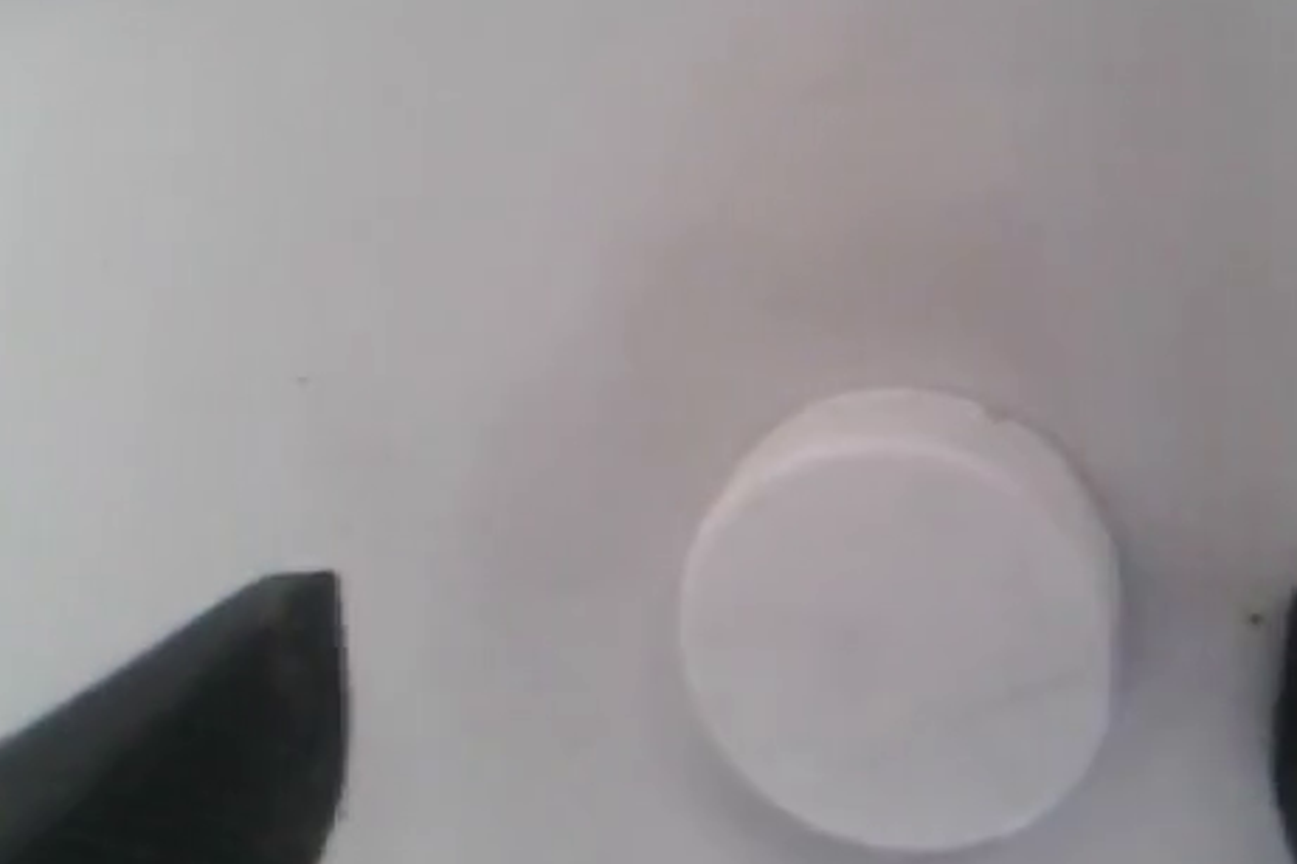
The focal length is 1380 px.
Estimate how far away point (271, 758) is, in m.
0.101
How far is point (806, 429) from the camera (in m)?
0.123
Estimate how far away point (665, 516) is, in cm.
13.4
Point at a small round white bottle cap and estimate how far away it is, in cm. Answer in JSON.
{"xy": [901, 617], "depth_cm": 12.2}
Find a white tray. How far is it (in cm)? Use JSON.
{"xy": [825, 40], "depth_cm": 11.9}
